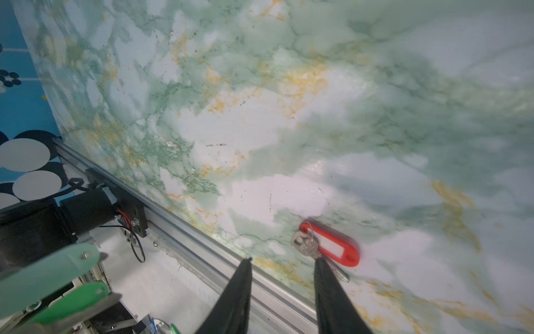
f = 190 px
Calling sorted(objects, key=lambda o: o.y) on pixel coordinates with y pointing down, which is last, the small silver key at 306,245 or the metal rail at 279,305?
The metal rail

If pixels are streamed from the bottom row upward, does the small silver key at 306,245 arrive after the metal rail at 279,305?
Yes

